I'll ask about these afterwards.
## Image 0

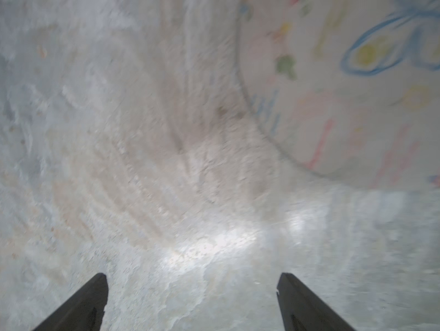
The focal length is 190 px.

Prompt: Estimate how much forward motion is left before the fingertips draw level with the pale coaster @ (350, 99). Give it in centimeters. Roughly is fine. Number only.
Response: 6

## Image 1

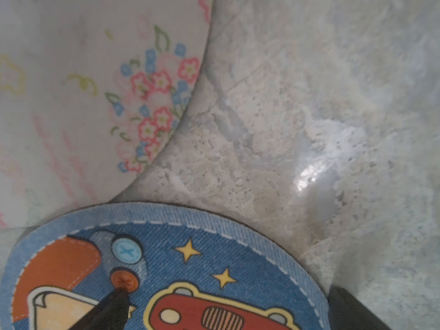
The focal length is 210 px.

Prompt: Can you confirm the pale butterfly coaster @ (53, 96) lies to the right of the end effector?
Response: no

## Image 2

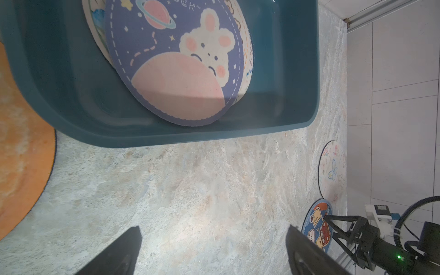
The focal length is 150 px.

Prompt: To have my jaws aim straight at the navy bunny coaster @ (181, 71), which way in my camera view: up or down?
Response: up

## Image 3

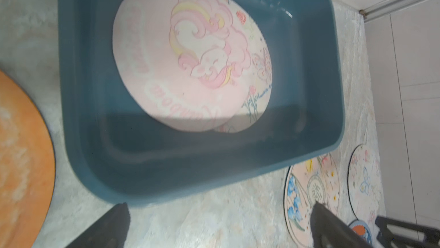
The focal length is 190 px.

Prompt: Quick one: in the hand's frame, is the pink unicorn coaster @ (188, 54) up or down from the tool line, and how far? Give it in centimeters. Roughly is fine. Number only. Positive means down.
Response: -3

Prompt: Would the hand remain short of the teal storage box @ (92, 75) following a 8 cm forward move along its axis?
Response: yes

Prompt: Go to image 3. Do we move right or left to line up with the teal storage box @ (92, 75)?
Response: left

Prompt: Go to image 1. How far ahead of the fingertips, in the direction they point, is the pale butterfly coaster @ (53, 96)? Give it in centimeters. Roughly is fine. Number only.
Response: 1

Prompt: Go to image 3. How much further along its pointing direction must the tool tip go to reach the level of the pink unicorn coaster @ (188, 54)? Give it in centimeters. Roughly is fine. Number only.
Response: 16

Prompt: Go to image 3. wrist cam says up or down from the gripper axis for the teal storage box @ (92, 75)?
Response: up

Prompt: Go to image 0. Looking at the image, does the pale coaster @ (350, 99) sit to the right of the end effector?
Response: yes

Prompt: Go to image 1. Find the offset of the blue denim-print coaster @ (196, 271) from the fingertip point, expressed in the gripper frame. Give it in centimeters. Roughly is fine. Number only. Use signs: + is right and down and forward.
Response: -1, -2, 0

